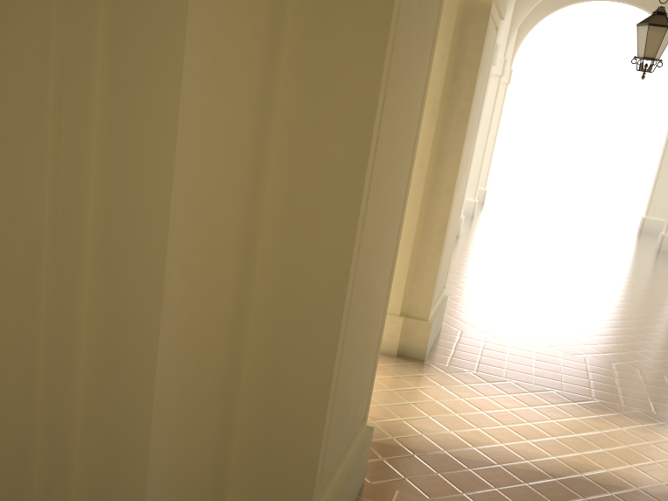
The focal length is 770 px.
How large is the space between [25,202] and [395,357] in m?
6.04

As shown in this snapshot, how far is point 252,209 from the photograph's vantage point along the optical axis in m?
3.46

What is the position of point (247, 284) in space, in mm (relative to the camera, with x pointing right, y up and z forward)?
(-405, -159, 3574)

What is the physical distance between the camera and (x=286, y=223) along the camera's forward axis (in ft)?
11.8

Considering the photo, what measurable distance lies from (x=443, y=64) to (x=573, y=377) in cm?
360

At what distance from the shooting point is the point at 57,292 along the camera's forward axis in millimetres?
2591

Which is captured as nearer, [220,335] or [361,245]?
[220,335]

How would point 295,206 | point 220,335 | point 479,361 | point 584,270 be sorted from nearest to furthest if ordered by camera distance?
point 220,335, point 295,206, point 479,361, point 584,270

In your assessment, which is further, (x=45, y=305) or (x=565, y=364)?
(x=565, y=364)

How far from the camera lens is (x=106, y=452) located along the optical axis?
2.87 metres

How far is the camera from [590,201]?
31.2 metres

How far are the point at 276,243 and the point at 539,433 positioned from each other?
4012mm

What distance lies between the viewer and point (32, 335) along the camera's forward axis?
2.55 metres

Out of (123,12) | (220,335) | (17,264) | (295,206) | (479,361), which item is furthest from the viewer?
(479,361)

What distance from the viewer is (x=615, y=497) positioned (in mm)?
5640

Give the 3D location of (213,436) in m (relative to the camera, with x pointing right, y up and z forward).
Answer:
(-0.56, -0.87, 3.50)

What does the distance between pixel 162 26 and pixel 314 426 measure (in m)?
2.02

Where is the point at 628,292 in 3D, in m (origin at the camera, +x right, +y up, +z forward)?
(5.17, -0.75, 13.68)

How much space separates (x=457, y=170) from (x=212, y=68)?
5308mm

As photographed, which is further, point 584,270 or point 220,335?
point 584,270

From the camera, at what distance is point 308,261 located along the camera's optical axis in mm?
3600

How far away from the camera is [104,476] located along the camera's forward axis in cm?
289

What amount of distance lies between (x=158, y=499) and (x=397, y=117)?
2173mm
